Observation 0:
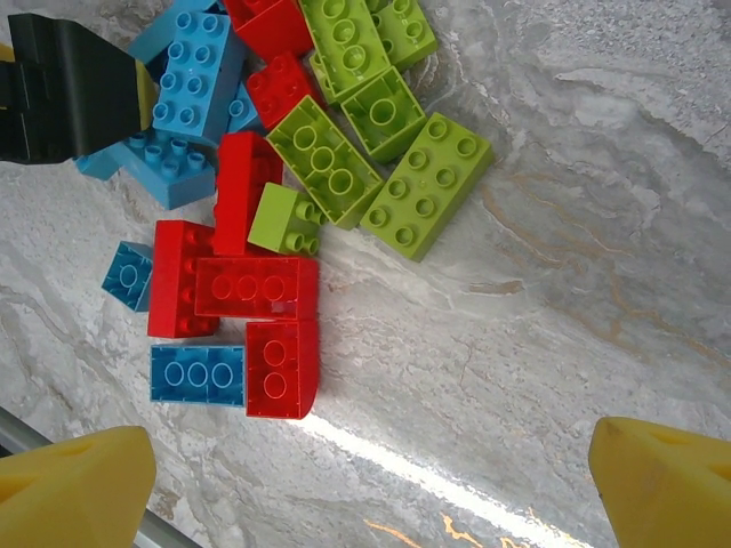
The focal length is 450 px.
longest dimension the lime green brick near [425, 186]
6.2 cm

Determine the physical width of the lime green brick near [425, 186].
3.4 cm

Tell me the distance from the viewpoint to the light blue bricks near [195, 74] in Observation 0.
23.0 cm

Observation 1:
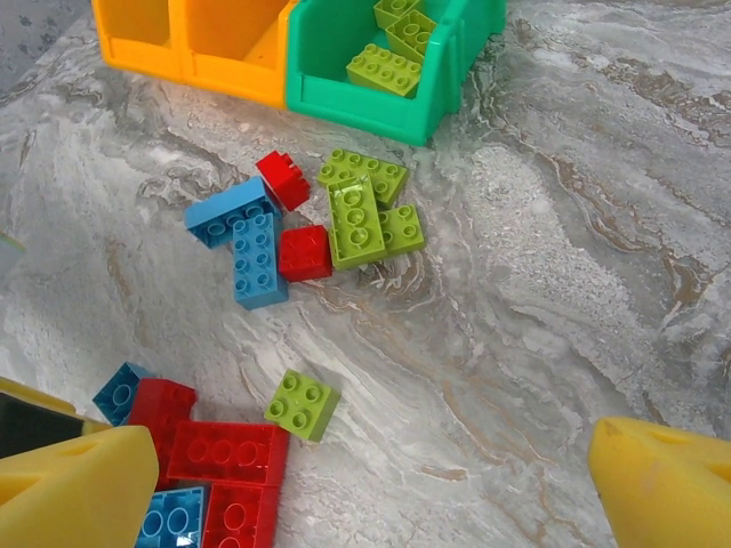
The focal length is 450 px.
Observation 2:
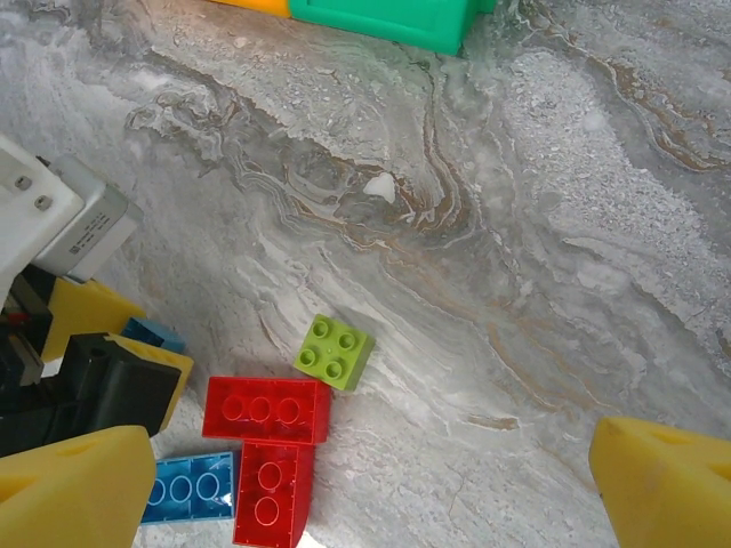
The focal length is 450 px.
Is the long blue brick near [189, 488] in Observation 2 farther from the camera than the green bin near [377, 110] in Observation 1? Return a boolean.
false

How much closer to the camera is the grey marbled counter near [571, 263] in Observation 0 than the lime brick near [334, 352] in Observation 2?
3.5 cm

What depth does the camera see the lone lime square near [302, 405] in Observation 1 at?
25.7 cm

